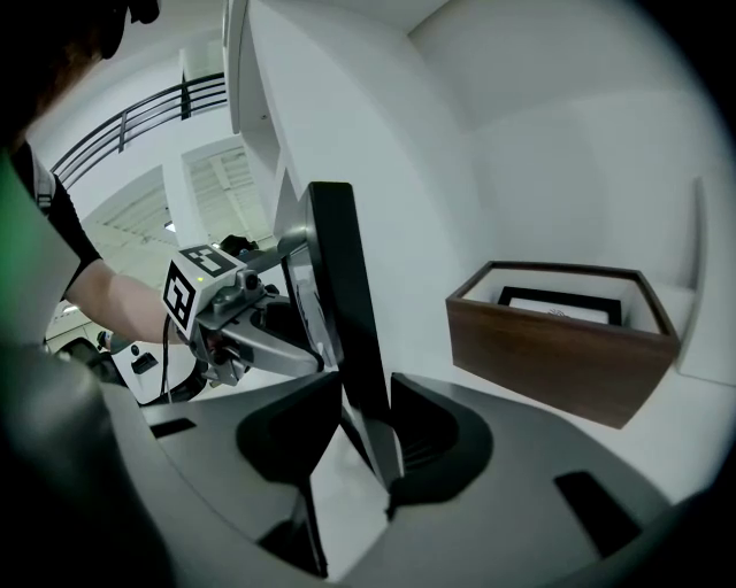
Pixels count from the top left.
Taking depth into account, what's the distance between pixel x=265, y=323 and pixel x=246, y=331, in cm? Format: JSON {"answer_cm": 3.9}
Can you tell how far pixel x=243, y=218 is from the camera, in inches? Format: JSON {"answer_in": 111.5}
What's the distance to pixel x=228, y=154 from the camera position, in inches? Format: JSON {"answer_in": 57.5}
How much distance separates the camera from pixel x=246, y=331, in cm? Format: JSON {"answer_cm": 13.9}
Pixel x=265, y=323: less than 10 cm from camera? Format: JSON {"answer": false}
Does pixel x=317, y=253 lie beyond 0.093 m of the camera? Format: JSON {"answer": false}
